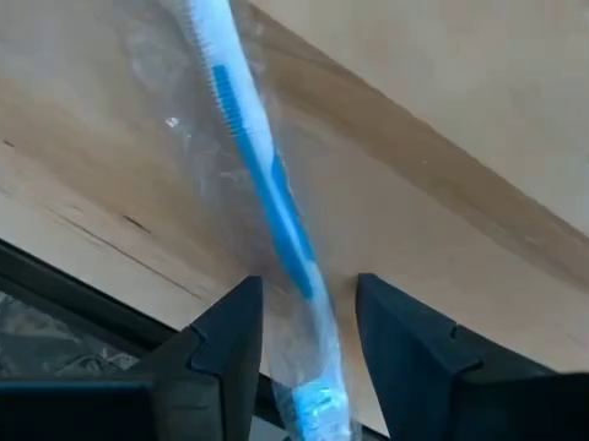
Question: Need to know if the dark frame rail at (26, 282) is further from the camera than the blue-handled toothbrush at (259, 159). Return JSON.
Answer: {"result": true}

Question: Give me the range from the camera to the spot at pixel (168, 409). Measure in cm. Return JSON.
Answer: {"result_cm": 3.6}

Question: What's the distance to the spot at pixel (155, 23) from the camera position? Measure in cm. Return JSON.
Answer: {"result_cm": 7.0}

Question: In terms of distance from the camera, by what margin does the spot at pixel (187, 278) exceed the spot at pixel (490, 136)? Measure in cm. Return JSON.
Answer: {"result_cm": 2.5}

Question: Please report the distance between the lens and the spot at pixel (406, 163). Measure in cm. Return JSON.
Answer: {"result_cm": 7.9}

